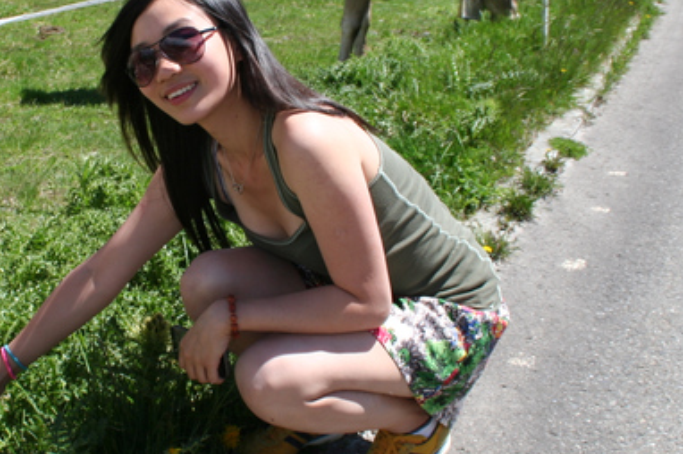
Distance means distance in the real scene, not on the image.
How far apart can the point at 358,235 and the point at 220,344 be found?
0.52 metres

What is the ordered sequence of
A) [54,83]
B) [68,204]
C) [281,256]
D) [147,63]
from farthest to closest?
[54,83] > [68,204] > [281,256] > [147,63]

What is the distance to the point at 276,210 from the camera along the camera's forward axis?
2523 millimetres

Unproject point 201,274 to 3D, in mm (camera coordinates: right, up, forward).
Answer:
(-435, -146, 2674)

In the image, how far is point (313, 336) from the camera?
96.1 inches

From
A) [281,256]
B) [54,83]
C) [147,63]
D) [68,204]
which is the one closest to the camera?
[147,63]

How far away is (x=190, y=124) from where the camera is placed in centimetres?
246

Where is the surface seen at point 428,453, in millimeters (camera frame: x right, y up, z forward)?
(240, -649, 2629)

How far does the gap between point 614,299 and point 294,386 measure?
2.05 metres

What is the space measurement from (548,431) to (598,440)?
0.15 m

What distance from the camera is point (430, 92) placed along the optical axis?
5.94 m

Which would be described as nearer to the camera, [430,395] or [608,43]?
[430,395]

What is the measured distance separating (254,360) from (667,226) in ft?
9.74

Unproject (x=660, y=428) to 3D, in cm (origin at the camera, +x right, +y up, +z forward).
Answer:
(102, -64, 306)

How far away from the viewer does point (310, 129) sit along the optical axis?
2234mm

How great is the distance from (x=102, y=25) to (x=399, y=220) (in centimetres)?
870

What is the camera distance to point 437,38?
8975 mm

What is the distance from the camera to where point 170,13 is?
87.6 inches

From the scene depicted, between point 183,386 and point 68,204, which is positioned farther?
point 68,204

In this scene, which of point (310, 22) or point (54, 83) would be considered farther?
point (310, 22)

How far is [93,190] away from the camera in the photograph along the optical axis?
14.8 feet

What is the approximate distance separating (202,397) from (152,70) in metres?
1.13

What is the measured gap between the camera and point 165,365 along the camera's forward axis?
9.21 feet
